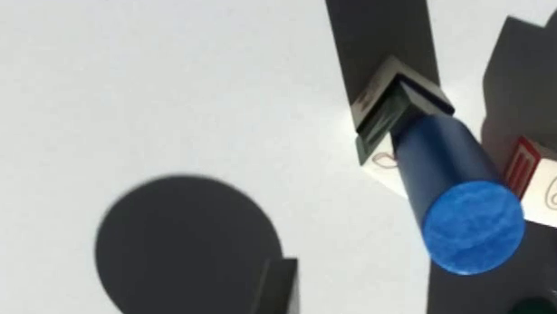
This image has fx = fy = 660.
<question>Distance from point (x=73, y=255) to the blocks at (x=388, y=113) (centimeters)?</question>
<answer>roughly 16.8 cm</answer>
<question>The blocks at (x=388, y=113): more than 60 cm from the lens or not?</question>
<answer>no</answer>
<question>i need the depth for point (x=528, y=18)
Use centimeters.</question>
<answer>roughly 27.7 cm</answer>
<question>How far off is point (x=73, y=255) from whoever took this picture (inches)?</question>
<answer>roughly 12.7 in</answer>
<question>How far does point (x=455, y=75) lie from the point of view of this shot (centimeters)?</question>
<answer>roughly 28.6 cm</answer>
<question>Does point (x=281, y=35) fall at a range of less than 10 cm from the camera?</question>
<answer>no</answer>
